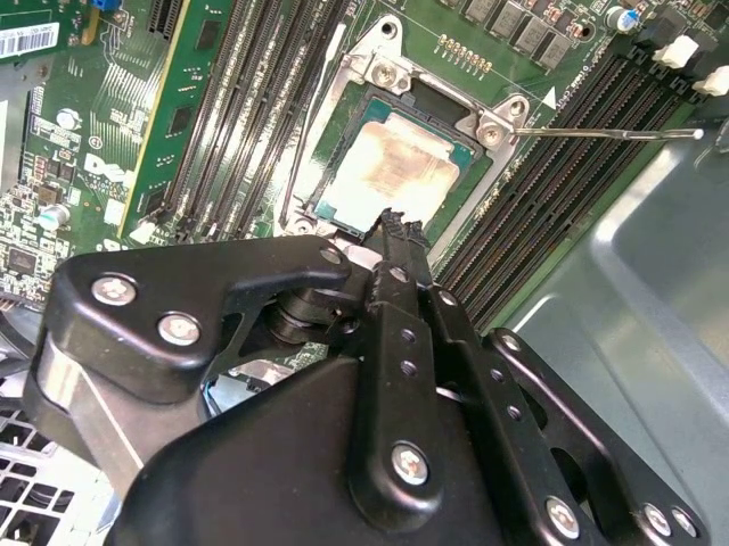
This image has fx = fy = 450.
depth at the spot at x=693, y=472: 12.8 cm
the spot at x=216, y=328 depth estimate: 7.4 cm
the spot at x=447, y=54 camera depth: 15.9 cm
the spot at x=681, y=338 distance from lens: 14.7 cm
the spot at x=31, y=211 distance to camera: 19.1 cm
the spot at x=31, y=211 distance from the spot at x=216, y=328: 17.0 cm
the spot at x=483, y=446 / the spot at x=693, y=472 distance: 9.2 cm
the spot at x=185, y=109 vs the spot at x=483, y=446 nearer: The spot at x=483, y=446
